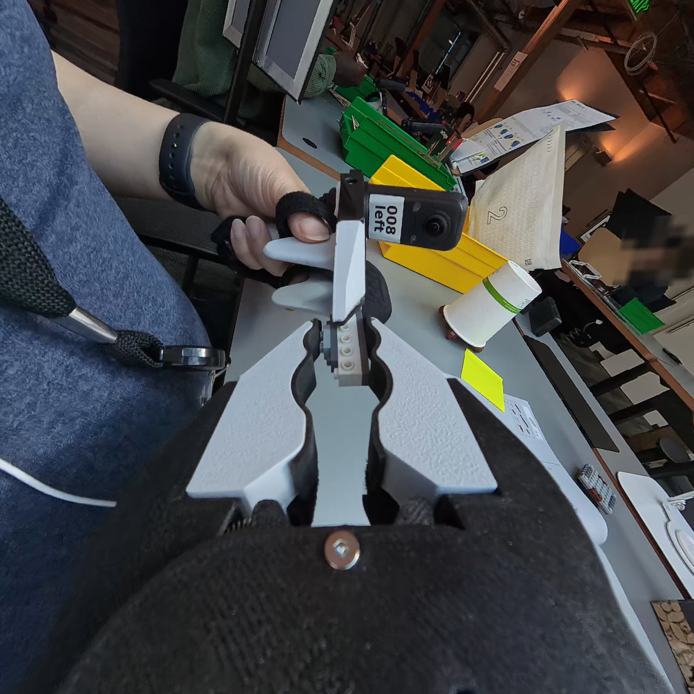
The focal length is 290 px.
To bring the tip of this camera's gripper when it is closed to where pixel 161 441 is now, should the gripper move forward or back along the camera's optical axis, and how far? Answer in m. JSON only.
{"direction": "back", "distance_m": 0.027}

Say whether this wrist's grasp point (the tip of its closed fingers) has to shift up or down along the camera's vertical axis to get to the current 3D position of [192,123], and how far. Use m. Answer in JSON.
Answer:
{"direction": "up", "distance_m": 0.155}

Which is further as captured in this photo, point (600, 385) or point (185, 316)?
point (600, 385)

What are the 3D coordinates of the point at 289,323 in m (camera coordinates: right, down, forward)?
(-0.058, -0.024, 0.296)

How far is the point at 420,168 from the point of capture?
0.709 meters

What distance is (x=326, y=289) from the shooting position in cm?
19.7

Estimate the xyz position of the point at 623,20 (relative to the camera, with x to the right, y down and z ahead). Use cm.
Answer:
(400.5, -473.3, 422.0)

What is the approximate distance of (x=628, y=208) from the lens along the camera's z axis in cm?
163.6

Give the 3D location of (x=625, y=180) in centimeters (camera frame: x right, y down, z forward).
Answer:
(445.3, -265.2, 465.0)

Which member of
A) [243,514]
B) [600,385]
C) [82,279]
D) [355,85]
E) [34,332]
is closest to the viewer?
[243,514]

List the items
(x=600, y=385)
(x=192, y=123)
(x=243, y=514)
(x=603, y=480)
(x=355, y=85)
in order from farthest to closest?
(x=600, y=385) > (x=355, y=85) > (x=603, y=480) > (x=192, y=123) > (x=243, y=514)

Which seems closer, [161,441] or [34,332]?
[34,332]

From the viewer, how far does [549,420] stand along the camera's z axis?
463mm

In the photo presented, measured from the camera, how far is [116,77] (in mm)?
805

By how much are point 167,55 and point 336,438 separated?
1303 mm

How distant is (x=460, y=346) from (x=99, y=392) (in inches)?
17.45

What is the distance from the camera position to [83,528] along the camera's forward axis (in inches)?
3.78

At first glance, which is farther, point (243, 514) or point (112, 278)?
point (112, 278)

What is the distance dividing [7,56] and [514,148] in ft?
3.882

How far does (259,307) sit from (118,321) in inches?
6.65

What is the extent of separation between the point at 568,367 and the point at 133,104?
84.4 cm

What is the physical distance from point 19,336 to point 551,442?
21.16 inches

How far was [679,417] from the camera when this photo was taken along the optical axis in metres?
1.298

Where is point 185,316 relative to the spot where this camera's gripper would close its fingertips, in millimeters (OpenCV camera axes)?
(-94, -5, 20)

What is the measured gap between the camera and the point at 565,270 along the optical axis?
1784 mm

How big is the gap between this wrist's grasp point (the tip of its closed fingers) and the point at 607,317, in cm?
199.6

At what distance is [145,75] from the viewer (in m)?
0.841
